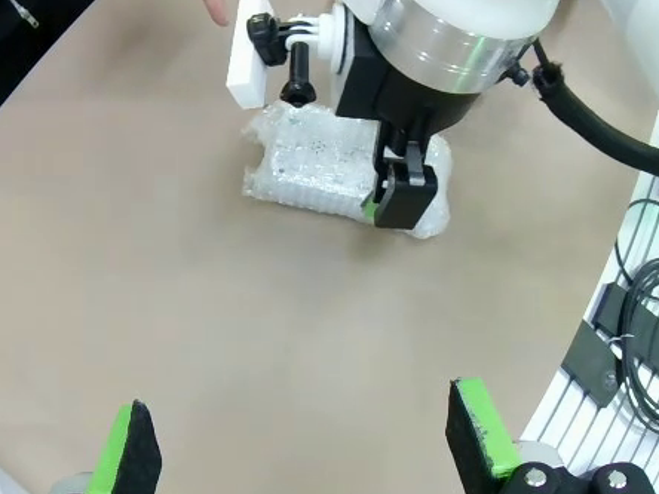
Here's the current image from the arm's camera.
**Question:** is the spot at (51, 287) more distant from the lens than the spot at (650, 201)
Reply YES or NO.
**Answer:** NO

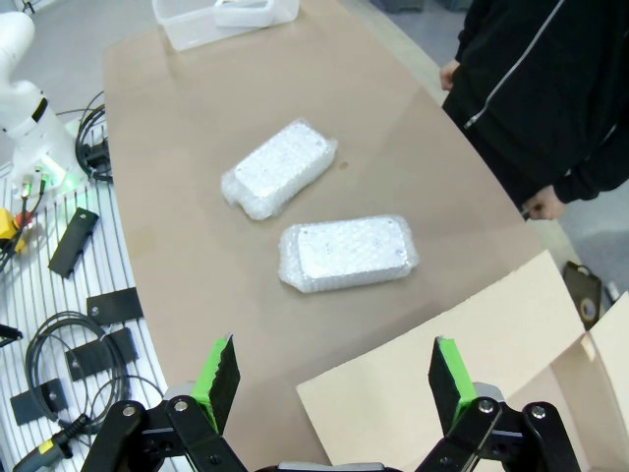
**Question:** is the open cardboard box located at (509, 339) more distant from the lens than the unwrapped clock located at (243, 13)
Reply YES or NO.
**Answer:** NO

